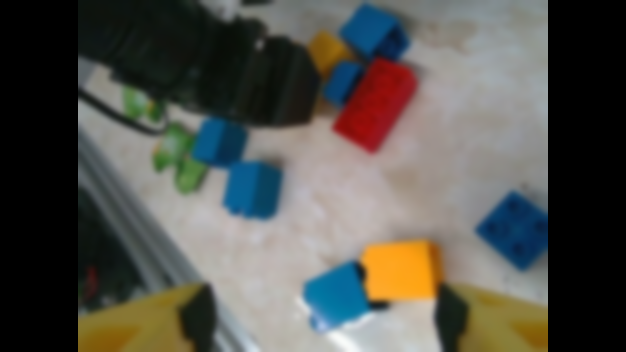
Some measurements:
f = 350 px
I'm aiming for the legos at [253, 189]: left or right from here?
Left
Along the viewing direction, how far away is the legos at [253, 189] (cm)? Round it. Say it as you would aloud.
Twenty-seven centimetres
